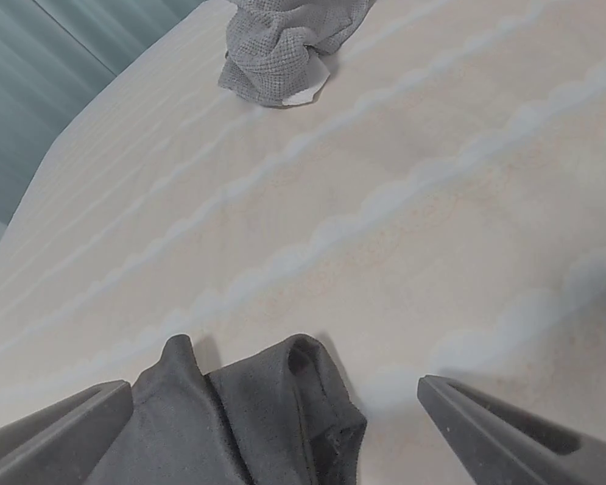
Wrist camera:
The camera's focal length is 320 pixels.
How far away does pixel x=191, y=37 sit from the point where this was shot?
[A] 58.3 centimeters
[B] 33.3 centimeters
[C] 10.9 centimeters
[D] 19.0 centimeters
A
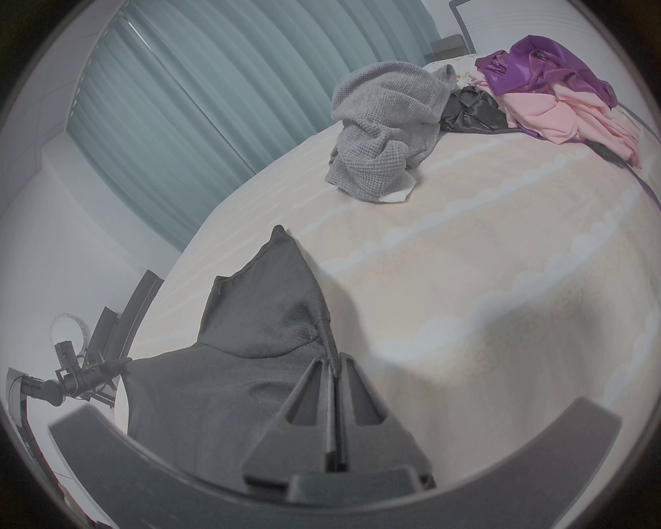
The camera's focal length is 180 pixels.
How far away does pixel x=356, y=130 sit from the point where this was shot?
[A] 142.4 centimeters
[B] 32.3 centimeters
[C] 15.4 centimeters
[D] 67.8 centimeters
C
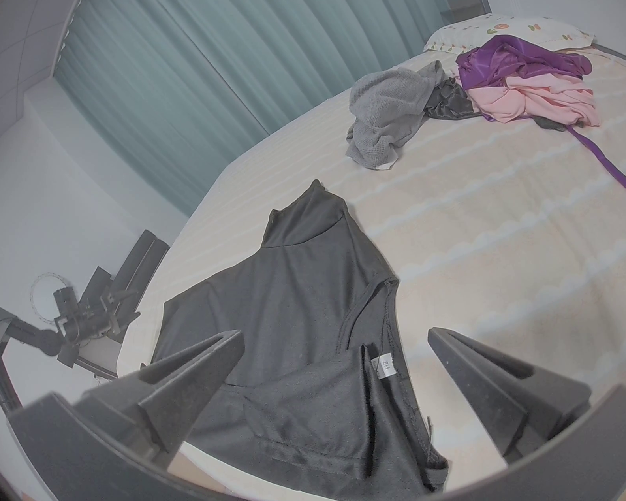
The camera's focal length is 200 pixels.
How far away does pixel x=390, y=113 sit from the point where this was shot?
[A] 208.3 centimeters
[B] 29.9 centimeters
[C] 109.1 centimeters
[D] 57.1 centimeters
B
